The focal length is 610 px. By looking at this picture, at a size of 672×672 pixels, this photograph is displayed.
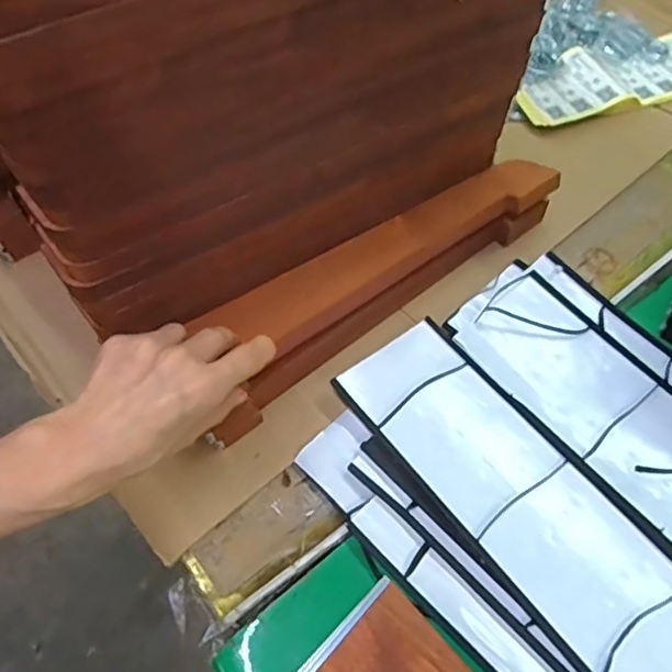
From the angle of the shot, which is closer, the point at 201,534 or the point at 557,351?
the point at 201,534

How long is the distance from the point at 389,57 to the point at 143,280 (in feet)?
0.67

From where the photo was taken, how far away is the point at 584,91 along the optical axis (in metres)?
0.63

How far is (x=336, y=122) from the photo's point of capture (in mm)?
384

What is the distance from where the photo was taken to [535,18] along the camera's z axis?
1.366 feet

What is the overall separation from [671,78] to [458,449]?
0.52 metres

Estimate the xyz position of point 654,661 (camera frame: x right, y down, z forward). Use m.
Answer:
(0.185, 0.189, 0.355)

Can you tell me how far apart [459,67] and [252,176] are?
0.16 meters

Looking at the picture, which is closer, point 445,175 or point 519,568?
point 519,568

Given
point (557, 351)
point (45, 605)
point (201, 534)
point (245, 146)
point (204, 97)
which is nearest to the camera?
point (204, 97)

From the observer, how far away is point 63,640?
972mm

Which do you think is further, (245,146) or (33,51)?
(245,146)

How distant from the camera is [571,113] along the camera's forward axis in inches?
24.41

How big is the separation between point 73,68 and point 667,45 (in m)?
0.68

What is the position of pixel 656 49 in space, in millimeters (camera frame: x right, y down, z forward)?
(358, -320, 683)

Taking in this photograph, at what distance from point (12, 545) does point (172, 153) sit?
98.3 cm

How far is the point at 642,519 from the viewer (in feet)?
1.33

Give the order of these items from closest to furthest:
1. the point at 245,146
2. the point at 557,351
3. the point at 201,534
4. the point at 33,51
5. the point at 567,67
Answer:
1. the point at 33,51
2. the point at 245,146
3. the point at 201,534
4. the point at 557,351
5. the point at 567,67

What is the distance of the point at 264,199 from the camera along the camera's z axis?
39.8cm

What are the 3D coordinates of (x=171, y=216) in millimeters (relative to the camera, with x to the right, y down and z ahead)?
(-97, -71, 362)

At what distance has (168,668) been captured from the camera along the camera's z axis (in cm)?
98.4

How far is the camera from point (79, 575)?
102.1cm

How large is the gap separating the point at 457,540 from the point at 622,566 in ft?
0.34
